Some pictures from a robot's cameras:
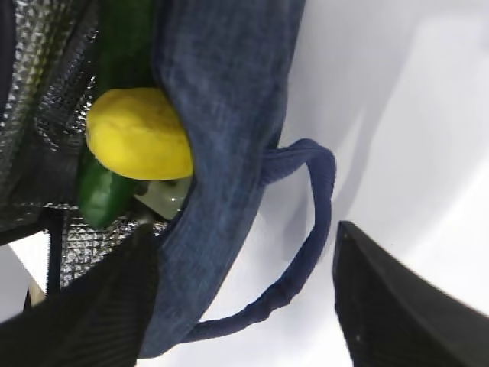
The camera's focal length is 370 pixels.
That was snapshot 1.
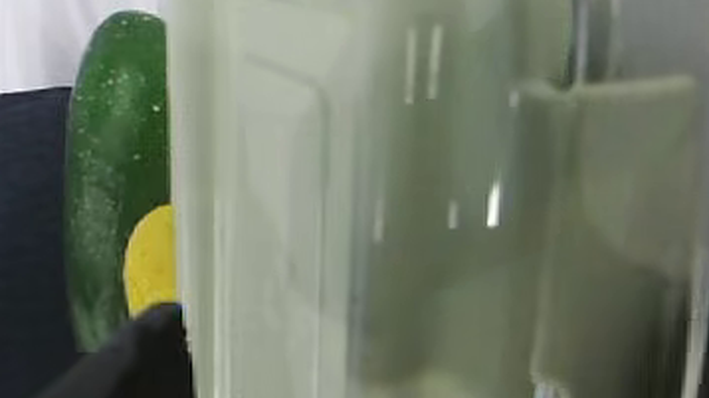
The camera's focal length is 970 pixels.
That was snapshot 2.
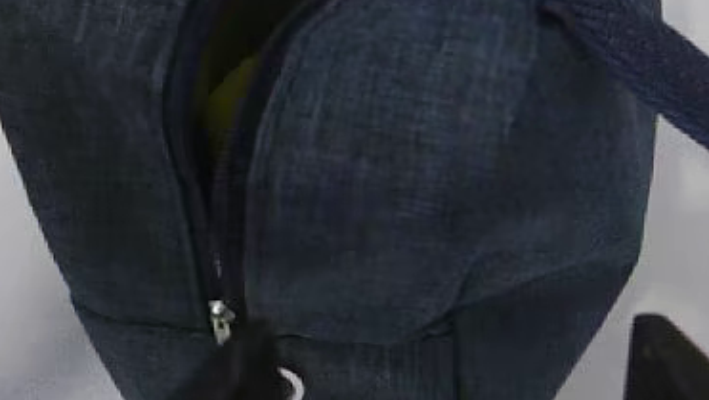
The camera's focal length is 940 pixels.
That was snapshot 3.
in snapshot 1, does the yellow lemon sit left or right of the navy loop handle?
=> left
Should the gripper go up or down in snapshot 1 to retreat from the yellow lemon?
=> down
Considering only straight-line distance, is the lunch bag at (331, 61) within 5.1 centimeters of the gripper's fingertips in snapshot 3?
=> no
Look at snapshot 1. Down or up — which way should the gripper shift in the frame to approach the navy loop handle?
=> up
